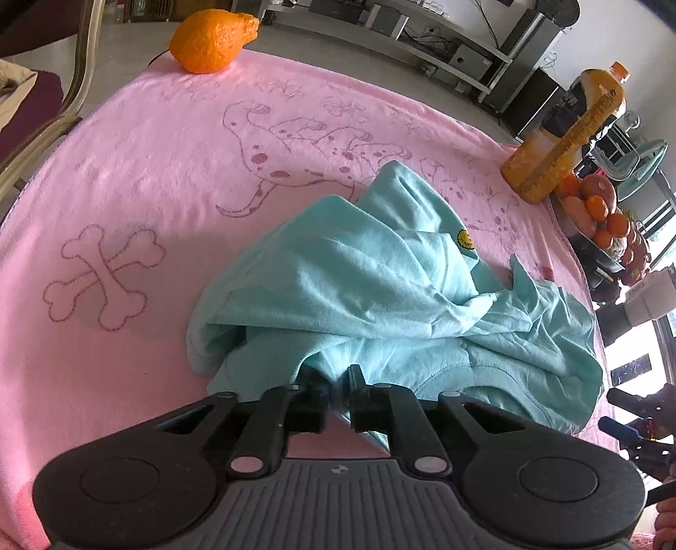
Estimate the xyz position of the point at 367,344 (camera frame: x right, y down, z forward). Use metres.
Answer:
(0.014, 0.024, 0.154)

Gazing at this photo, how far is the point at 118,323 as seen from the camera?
0.148 metres

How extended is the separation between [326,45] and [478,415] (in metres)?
2.258

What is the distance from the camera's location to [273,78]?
345 millimetres

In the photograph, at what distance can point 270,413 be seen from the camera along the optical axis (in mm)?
83

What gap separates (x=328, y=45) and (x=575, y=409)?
2.270 metres

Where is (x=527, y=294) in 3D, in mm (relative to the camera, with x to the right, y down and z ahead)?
(177, -2, 259)

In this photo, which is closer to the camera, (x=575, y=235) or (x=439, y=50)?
(x=575, y=235)

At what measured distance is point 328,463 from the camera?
6.1 centimetres

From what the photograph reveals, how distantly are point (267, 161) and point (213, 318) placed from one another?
0.173m

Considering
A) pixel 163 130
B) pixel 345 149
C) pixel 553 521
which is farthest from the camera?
pixel 345 149

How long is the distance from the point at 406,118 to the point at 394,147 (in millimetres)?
111

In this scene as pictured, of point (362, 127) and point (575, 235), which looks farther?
point (575, 235)

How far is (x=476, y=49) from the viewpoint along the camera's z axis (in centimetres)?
149.9

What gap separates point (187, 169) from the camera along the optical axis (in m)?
0.220

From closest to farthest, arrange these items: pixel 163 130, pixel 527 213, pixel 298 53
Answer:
pixel 163 130 < pixel 527 213 < pixel 298 53

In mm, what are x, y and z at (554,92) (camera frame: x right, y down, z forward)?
(1473, -1403, 1430)

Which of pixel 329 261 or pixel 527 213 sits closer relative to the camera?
pixel 329 261

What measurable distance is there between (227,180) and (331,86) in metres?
0.273

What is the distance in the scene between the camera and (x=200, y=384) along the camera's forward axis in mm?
152

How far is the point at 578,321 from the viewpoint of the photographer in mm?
278

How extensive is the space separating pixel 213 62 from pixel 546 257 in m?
0.499

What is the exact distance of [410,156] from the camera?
34.4cm
